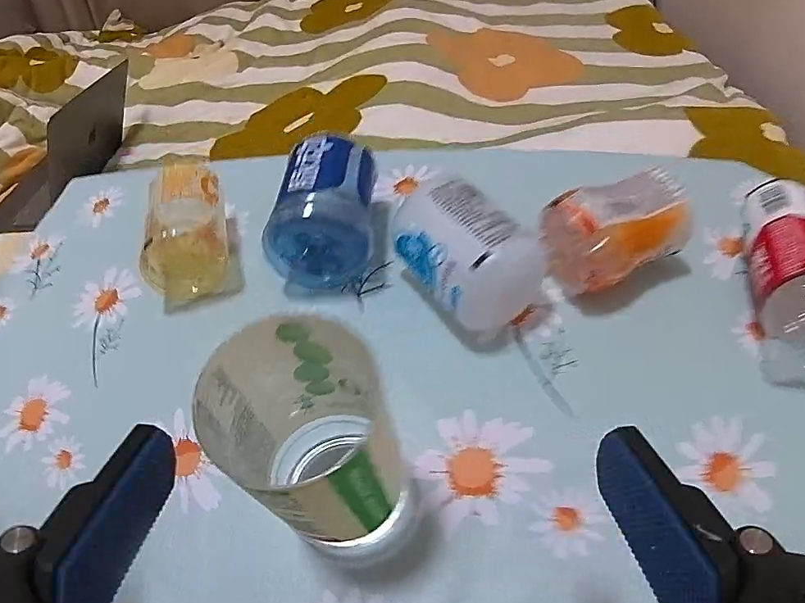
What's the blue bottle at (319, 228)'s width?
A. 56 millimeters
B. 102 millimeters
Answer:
A.
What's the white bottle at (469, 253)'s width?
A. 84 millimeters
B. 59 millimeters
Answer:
B.
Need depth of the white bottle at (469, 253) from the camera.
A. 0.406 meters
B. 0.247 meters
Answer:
B.
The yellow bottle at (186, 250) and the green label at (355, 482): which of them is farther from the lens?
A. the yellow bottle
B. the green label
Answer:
A.
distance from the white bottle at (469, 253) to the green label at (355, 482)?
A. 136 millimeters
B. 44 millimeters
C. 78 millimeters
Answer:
A.
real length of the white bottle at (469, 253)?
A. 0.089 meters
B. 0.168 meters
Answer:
A.
